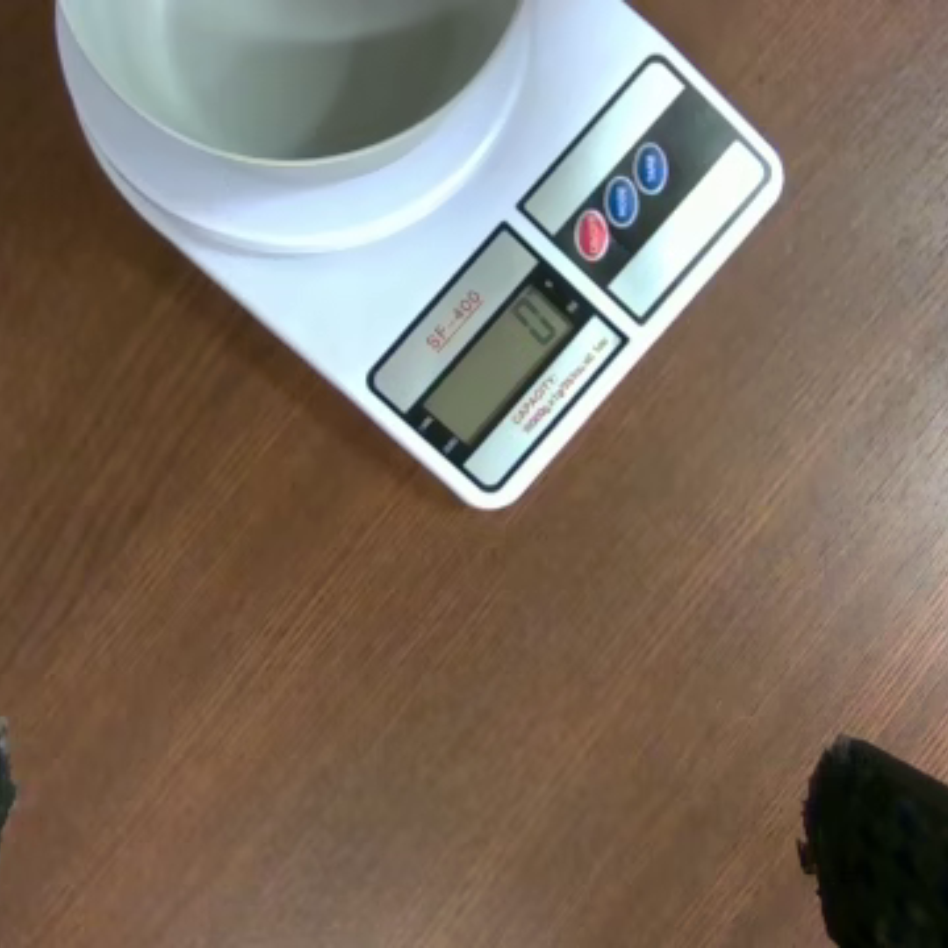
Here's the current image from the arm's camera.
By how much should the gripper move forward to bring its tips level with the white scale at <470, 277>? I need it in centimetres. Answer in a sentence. The along-axis distance from the fingertips to the white scale at <470, 277> works out to 19.9 centimetres.
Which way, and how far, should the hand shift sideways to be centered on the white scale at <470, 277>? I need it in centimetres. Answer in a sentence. Relative to the jaws, the side-to-side position of the white scale at <470, 277> is 1.5 centimetres right.
